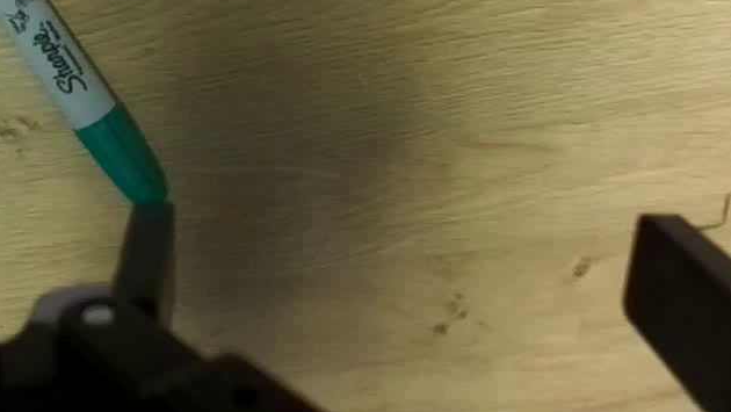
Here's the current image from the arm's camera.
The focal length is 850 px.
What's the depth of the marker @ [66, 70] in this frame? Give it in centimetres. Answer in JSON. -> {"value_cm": 34.0}
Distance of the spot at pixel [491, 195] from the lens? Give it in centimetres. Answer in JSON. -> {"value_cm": 44.6}
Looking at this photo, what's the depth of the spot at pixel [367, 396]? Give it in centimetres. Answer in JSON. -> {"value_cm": 48.8}
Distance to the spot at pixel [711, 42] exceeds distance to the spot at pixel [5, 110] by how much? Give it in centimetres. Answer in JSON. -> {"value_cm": 9.6}
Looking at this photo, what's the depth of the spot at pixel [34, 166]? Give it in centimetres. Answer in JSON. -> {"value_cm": 36.0}
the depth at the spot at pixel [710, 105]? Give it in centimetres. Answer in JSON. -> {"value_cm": 45.9}
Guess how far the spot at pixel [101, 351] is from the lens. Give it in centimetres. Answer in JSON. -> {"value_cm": 10.5}
